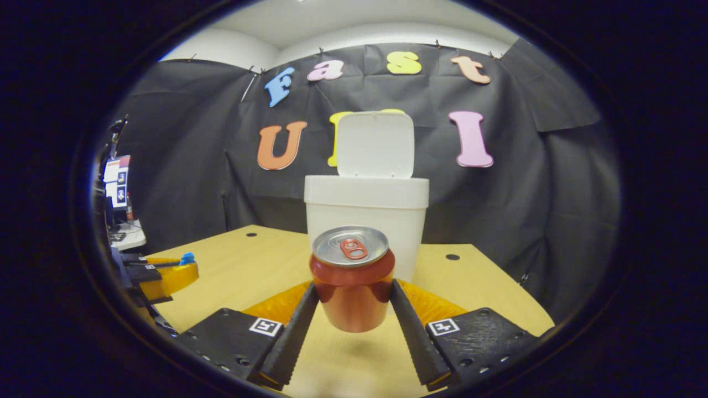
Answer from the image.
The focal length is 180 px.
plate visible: No
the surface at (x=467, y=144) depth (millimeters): 575
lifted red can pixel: (x=353, y=281)
